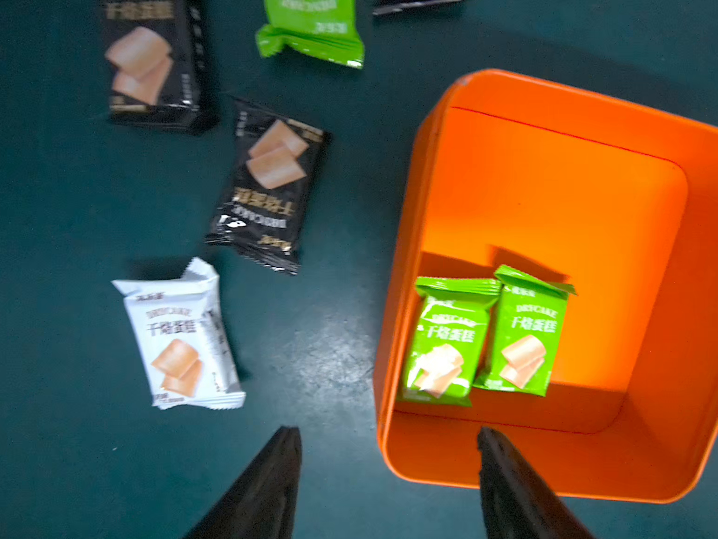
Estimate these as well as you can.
> The white packet @ <172, 307>: nearer than 0.066 meters to the end effector's fingertips?
1) Yes
2) No
2
> Left or right: which way must the jaws travel to line up with the black packet @ <259, 214>?
1) left
2) right
1
> Tell me whether the jaws would still fall short of the black packet @ <259, 214> once pushed 0.2 meters along their axis.
1) Yes
2) No
2
> The green packet @ <520, 360>: left or right of the hand?
1) right
2) left
1
> How far into the scene is the green packet @ <520, 360>, counting from the camera?
1) 0.195 meters
2) 0.117 meters
3) 0.328 meters
1
